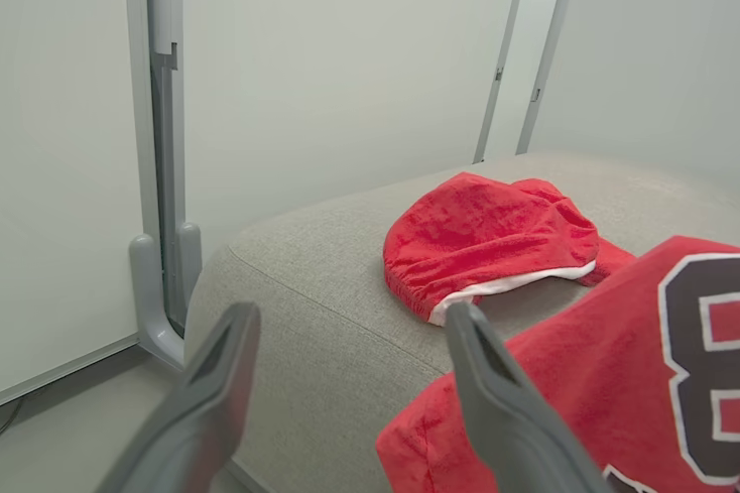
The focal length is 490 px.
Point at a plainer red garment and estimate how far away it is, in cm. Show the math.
Location: (492, 235)
Edge pixels: (384, 266), (581, 214)
Span in pixels = √((581 − 384)² + (266 − 214)²) = 204 px
True span ≈ 17.7 cm
Depth = focal length × true span / span in pixels = 490 × 17.7 / 204 = 42.5 cm
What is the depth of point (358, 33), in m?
0.894
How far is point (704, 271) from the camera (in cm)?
17.2
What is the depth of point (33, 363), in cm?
63.8
